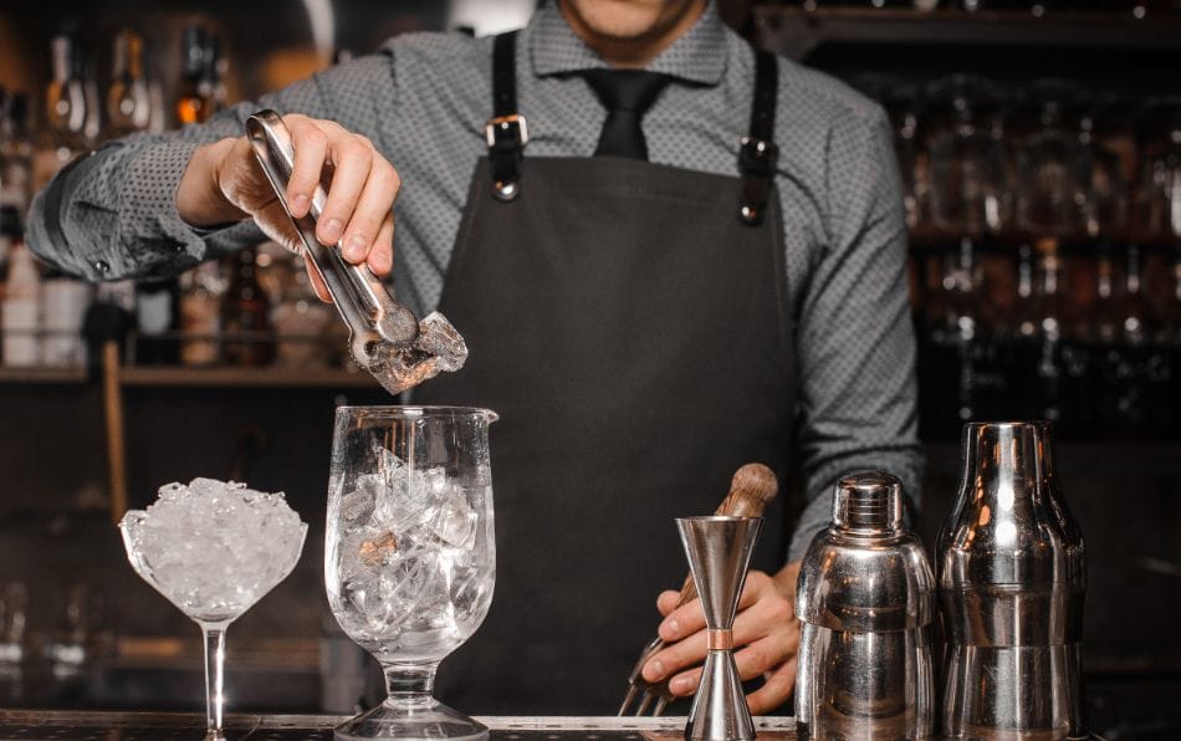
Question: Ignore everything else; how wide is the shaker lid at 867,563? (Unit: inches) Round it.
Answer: 3in

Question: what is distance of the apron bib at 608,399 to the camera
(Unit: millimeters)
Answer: 1661mm

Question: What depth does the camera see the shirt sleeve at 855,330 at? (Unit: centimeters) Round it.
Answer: 174cm

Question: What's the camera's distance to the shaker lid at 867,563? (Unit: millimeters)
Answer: 1216mm

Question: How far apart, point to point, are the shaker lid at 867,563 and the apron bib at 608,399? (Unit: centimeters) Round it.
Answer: 48cm

